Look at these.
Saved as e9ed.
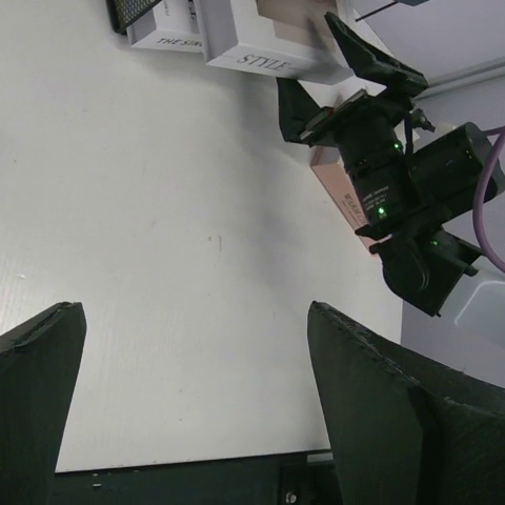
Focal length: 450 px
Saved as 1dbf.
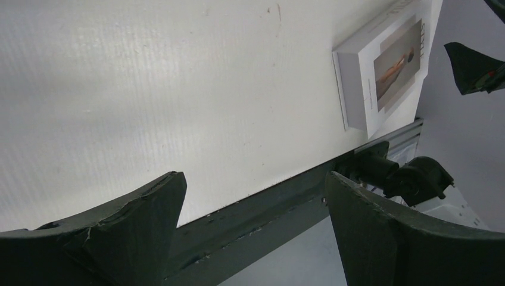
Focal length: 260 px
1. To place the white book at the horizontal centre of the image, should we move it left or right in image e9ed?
Right.
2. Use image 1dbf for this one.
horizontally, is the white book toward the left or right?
Right.
